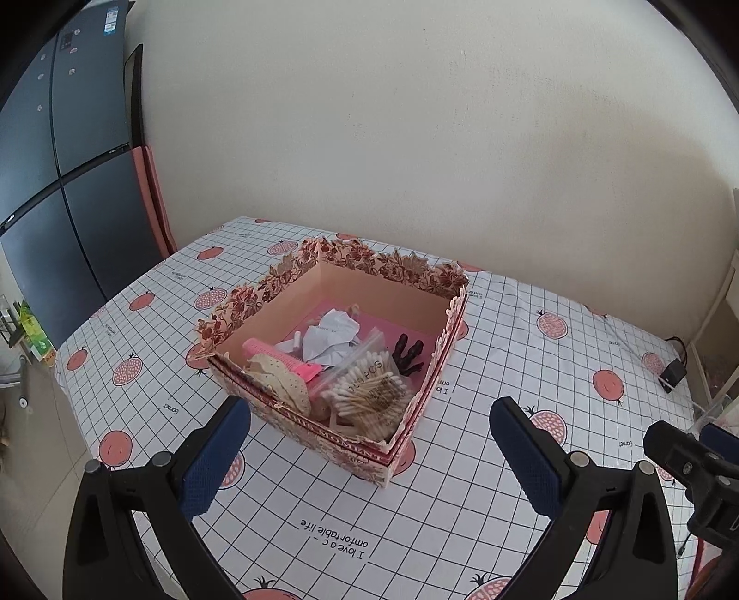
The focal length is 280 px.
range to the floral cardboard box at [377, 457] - 7.7 inches
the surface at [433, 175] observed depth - 21.0 inches
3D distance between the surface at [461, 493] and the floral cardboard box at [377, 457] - 4.7 inches
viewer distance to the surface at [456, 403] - 12.5 inches
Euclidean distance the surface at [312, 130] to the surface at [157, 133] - 40.3 inches
